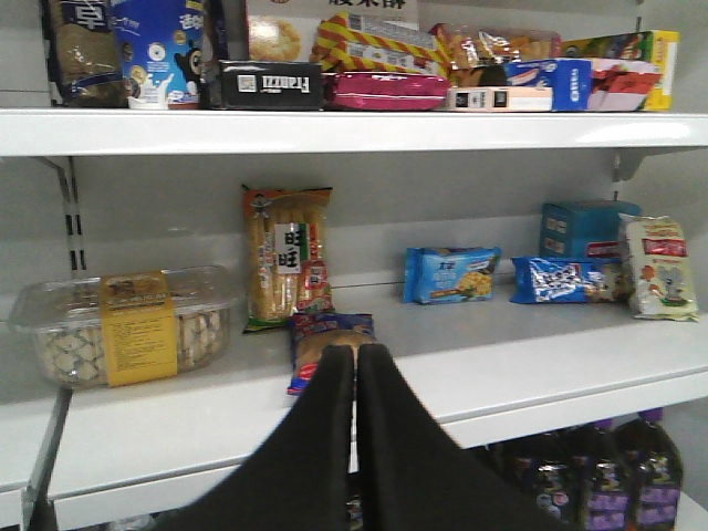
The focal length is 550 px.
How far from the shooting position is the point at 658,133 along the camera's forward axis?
0.55 meters

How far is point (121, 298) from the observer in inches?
23.95

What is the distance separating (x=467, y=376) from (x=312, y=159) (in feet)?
1.28

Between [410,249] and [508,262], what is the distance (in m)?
0.24

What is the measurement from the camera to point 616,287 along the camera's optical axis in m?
0.88

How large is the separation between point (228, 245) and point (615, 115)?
1.748 ft

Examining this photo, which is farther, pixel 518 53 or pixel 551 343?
pixel 518 53

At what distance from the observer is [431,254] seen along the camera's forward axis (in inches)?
32.68

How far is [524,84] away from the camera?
60.0cm

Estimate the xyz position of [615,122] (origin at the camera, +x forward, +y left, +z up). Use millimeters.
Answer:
(534, -254, 125)

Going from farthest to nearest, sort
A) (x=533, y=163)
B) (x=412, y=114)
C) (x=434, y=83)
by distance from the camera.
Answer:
1. (x=533, y=163)
2. (x=434, y=83)
3. (x=412, y=114)

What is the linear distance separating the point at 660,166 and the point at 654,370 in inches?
19.93

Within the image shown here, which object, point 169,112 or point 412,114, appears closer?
point 169,112

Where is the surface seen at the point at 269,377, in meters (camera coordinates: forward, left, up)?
(0.633, 0.098, -0.148)

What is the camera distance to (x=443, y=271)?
33.04 inches

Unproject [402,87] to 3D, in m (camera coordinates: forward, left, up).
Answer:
(0.546, -0.048, 0.163)

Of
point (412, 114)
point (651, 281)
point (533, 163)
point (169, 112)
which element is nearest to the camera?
point (169, 112)

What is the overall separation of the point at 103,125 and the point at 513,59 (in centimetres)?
63.7

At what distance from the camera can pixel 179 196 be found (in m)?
0.77

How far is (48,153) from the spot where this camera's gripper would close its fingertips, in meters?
0.34

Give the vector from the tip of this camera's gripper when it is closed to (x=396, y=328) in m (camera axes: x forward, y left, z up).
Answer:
(0.655, -0.060, -0.081)

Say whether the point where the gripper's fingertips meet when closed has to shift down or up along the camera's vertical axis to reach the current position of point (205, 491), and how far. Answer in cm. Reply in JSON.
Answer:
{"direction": "down", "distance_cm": 17.9}

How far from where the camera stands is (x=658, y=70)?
0.64m

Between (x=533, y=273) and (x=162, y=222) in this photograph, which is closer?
(x=162, y=222)

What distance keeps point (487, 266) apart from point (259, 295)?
0.36 meters

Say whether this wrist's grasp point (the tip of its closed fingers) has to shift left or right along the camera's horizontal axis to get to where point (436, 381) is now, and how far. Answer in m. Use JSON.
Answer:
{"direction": "right", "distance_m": 0.095}

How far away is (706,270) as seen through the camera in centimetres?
106.1
